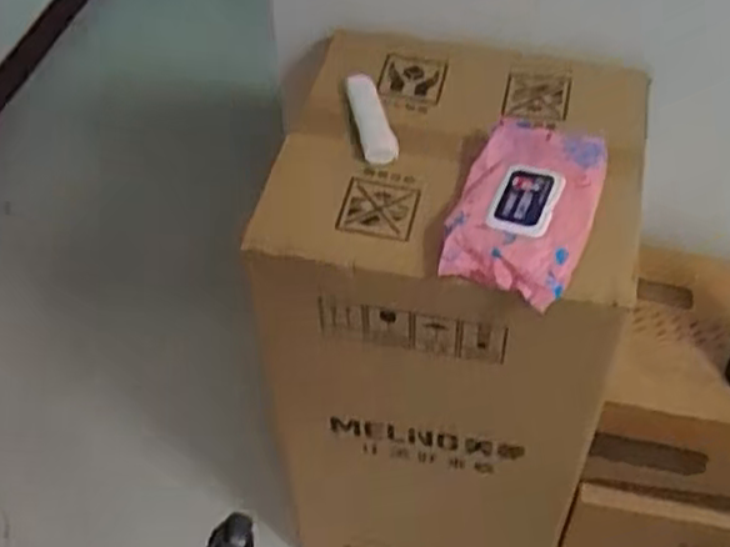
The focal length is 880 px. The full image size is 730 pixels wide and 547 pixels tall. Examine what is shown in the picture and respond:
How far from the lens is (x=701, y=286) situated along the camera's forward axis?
1.21 meters

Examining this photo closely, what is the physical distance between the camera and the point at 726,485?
115.7 centimetres

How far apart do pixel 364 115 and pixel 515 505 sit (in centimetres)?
66.2

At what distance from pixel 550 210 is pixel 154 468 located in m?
0.99

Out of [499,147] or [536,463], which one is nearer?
[499,147]

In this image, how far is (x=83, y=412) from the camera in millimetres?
1642

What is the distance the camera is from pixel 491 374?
0.96m

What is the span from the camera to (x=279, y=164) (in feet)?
3.20

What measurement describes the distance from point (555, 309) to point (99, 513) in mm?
1045

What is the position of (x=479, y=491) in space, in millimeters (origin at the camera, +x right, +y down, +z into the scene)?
(167, 319, 1268)

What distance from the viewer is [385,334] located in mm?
952

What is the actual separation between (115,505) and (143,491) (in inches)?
2.02

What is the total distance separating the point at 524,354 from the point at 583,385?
106 millimetres

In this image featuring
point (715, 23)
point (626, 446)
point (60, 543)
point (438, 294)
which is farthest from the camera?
point (60, 543)

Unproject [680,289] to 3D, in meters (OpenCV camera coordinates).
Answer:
(0.449, 0.022, 1.216)

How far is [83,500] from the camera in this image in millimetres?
1593

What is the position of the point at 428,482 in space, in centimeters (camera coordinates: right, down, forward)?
(9.7, 32.1, 133.6)

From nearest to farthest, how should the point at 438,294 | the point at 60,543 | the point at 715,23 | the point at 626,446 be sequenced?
1. the point at 438,294
2. the point at 715,23
3. the point at 626,446
4. the point at 60,543

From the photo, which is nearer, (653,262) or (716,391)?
(716,391)

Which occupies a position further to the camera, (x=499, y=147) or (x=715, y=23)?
(x=715, y=23)

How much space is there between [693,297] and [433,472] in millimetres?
454

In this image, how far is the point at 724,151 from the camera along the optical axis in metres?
1.20

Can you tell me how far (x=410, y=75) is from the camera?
1054mm
